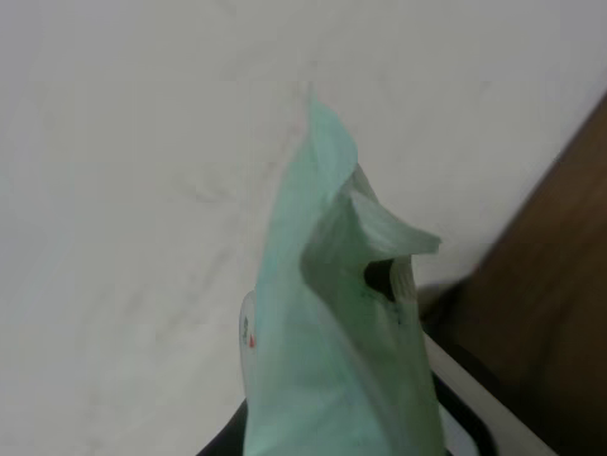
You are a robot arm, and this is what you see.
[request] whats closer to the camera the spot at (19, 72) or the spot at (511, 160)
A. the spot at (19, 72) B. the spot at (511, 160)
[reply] A.
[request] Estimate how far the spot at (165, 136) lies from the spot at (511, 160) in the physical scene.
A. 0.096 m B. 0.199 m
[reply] B.
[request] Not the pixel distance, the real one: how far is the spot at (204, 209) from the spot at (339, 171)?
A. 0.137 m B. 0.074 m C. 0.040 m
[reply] B.
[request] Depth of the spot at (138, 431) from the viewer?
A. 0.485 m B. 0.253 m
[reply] B.
